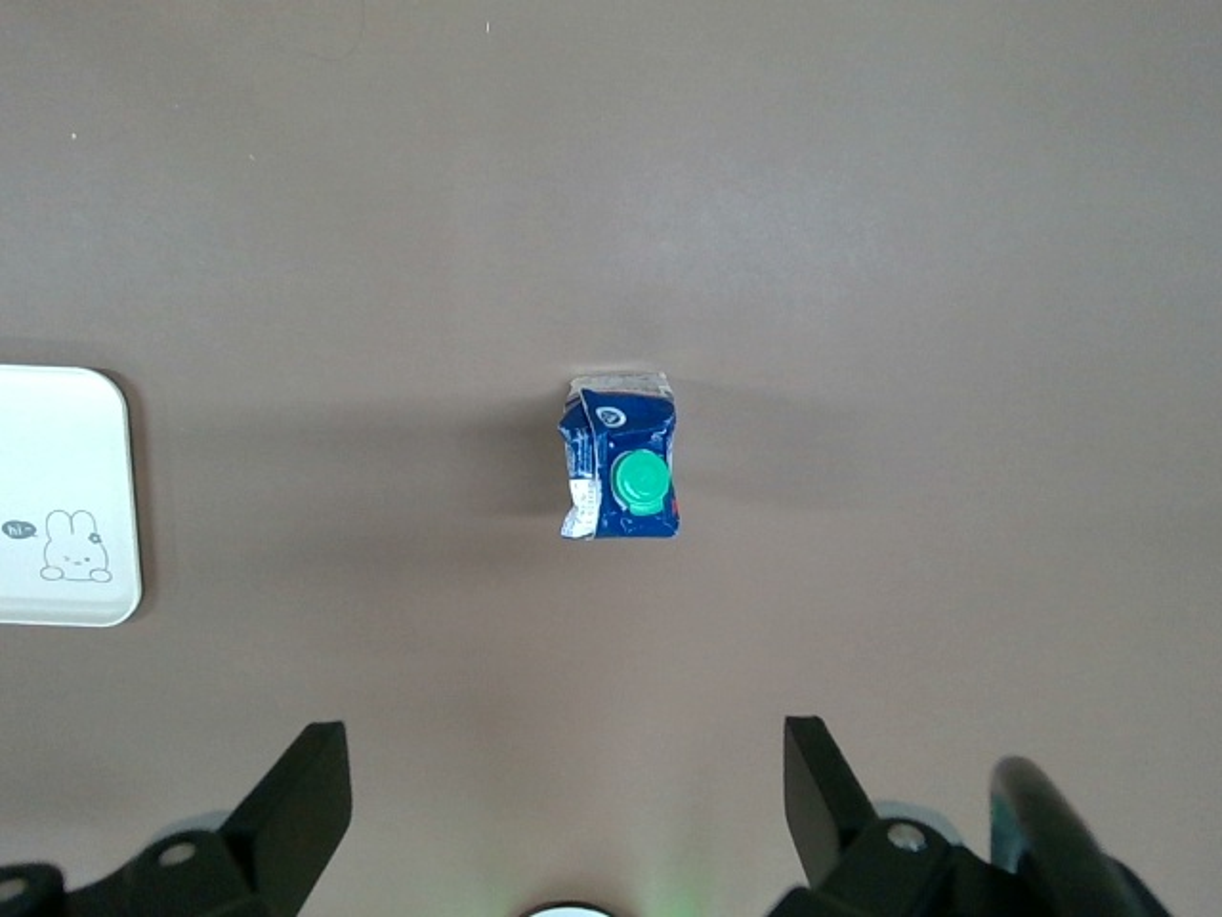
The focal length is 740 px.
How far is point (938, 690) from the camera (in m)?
0.643
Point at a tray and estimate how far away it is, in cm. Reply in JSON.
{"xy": [58, 499], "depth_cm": 60.8}
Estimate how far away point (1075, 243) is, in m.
0.568
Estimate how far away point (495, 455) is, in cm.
60.5
